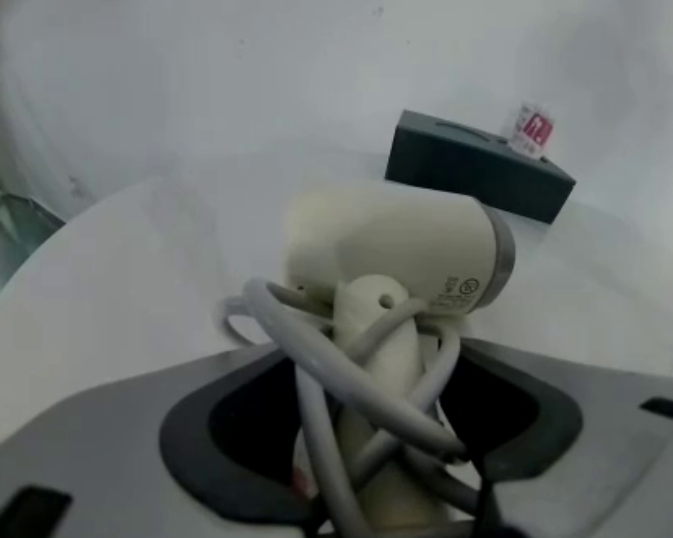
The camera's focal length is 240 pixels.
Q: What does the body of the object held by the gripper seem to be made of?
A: It seems to be made of plastic.
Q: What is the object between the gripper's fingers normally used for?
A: It is normally used for drying hair with blown air.
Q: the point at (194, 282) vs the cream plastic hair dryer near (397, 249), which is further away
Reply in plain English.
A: Comparing the point at (194, 282) with the cream plastic hair dryer near (397, 249), the object at greater depth is the point at (194, 282).
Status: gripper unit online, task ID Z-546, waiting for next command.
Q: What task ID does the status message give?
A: The task ID is Z-546.
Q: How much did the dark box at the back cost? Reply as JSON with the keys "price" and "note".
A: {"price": null, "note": "The photo doesn't show what the box cost, so I can't tell."}
